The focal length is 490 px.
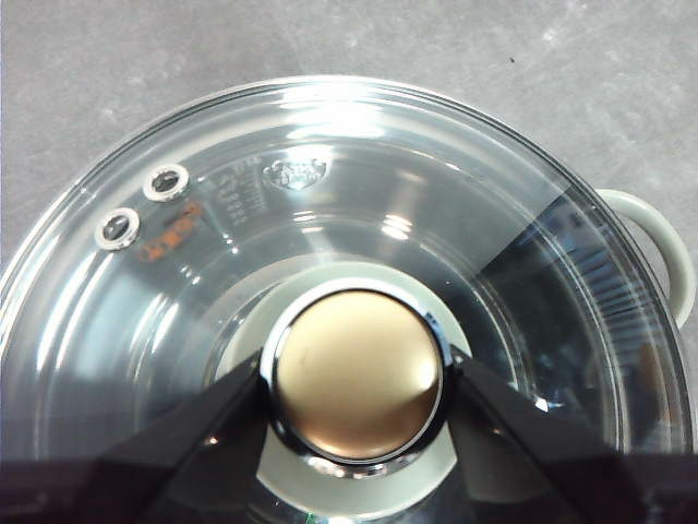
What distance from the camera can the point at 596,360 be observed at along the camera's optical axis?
7.15 inches

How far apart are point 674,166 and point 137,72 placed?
1.303ft

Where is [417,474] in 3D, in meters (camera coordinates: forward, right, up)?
(0.129, 0.016, -0.055)

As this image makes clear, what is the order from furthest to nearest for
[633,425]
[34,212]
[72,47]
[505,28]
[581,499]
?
[505,28]
[72,47]
[34,212]
[633,425]
[581,499]

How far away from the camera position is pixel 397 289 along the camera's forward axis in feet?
0.373

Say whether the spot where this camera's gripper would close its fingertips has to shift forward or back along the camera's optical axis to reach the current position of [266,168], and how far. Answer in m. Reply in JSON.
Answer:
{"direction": "forward", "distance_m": 0.048}

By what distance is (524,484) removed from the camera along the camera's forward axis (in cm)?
8.0

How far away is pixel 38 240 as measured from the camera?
160 millimetres

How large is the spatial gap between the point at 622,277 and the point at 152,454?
16.4 cm

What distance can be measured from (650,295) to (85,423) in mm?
195

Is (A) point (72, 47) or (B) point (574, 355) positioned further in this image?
(A) point (72, 47)

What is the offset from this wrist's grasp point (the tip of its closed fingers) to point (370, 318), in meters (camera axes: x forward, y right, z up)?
(-0.021, 0.003, 0.014)

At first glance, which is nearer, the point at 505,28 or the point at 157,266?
the point at 157,266

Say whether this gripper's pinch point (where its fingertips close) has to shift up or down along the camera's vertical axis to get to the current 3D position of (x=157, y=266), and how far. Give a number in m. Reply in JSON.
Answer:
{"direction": "up", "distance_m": 0.025}

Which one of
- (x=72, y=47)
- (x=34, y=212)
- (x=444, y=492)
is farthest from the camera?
(x=72, y=47)

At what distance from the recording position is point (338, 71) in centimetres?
36.6

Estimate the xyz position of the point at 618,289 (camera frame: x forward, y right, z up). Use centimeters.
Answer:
(17.9, 9.4, -1.0)

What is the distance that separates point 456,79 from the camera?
0.376m

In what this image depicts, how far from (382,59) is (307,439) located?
1.084 feet

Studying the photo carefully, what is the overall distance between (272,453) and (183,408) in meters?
0.038

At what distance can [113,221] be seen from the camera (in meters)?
0.168

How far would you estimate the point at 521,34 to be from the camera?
39.7 centimetres

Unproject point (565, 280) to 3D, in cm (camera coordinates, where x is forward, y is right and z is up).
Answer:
(18.6, 7.8, -0.7)

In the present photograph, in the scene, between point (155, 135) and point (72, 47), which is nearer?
point (155, 135)

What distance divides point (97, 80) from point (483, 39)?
0.289 metres

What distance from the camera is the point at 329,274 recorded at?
133mm

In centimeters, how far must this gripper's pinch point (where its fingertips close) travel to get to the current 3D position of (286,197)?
7.8
